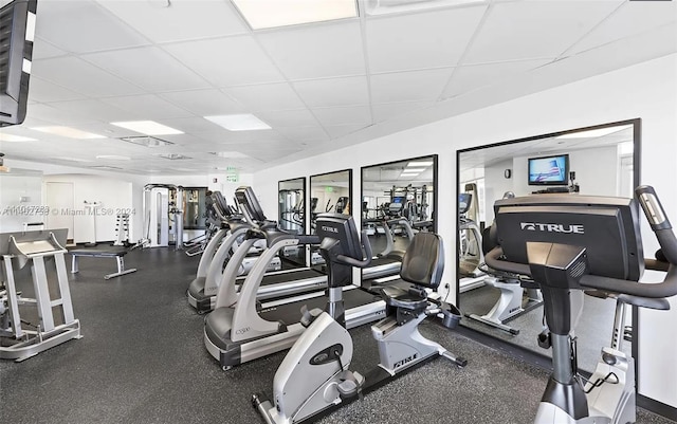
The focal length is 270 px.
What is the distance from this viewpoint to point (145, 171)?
8.84 metres

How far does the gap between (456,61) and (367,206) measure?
2.74m

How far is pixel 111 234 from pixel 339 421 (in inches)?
425

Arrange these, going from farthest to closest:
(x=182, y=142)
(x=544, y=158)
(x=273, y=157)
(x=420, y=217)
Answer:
1. (x=273, y=157)
2. (x=182, y=142)
3. (x=420, y=217)
4. (x=544, y=158)

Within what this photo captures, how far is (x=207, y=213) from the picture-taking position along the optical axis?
7.91 m

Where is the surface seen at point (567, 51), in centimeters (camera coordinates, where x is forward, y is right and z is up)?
(181, 154, 108)

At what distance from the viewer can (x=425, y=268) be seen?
7.50ft

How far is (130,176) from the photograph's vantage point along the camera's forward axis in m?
9.20

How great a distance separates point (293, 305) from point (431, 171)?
2525 mm

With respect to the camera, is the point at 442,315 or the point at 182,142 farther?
the point at 182,142

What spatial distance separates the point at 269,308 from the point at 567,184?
3554 mm

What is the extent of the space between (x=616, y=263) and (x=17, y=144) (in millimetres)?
8017

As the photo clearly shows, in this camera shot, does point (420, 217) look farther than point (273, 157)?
No

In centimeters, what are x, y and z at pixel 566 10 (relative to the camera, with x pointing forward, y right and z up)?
(143, 121, 107)

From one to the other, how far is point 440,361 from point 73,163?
968cm

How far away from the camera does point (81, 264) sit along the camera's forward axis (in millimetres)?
6176

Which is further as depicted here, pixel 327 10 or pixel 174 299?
pixel 174 299

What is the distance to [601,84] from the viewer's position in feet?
6.88

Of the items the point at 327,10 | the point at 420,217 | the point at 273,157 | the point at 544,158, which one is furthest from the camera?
the point at 273,157

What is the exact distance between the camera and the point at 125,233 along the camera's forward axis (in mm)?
7844

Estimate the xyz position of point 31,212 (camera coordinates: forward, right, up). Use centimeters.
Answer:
(707, -808, 0)

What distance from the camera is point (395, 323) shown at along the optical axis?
7.21 ft

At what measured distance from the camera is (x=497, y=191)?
2.79 m
